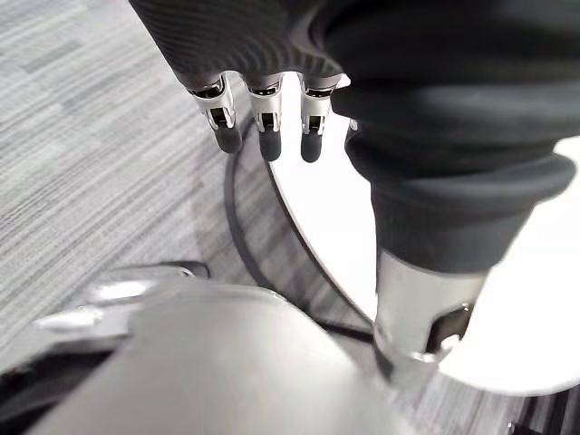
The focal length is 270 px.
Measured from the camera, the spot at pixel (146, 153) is 58.2cm away.
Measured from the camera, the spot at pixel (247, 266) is 58.9cm away.
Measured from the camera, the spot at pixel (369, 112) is 6.1cm away.
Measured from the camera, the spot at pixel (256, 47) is 7.8cm away.
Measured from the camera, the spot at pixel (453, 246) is 6.7cm away.
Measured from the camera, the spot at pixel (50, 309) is 47.4cm away.
